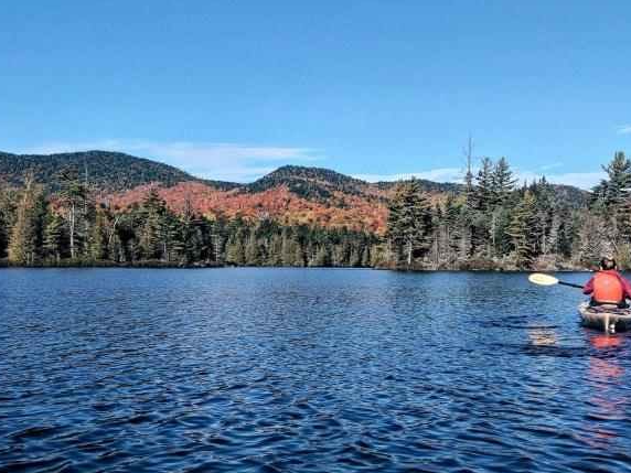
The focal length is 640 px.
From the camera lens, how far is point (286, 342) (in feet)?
96.7

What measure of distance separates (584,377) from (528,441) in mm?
8087

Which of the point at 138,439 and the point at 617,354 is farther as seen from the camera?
the point at 617,354

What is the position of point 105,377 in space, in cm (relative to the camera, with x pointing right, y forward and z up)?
(-677, 2095, -460)

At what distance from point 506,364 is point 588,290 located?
12065 millimetres

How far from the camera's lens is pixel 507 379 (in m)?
20.0

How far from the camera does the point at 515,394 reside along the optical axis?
17.9m

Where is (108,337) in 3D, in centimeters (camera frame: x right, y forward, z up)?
(-976, 3075, -485)

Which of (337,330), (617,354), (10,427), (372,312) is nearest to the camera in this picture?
(10,427)

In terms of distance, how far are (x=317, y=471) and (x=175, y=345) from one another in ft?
58.5

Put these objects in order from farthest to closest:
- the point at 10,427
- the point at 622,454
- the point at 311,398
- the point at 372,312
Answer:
the point at 372,312
the point at 311,398
the point at 10,427
the point at 622,454

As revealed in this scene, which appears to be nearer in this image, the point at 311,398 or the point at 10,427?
the point at 10,427

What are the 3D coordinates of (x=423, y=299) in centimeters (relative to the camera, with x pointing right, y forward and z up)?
(995, 5792, -585)

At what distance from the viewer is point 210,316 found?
41.2 metres

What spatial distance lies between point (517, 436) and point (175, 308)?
37400 mm

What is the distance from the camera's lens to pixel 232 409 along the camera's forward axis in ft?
54.1

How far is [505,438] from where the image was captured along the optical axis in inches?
530

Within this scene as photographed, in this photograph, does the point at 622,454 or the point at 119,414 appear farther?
the point at 119,414

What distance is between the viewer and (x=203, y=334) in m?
32.2

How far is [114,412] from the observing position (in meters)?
16.3

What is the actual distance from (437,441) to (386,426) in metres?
1.65

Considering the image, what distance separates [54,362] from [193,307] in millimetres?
25140

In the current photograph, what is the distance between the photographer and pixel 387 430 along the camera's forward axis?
14327mm
